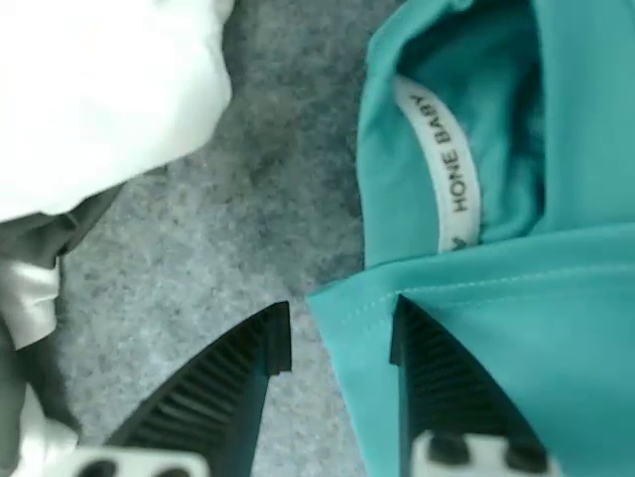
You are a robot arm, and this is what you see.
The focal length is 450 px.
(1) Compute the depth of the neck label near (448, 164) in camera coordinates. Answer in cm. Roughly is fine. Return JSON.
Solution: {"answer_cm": 11}
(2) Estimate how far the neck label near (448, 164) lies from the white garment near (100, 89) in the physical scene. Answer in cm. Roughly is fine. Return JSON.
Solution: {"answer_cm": 8}
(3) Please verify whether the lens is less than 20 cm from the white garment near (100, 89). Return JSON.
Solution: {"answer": true}
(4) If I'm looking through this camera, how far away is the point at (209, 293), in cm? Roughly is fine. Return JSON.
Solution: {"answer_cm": 14}
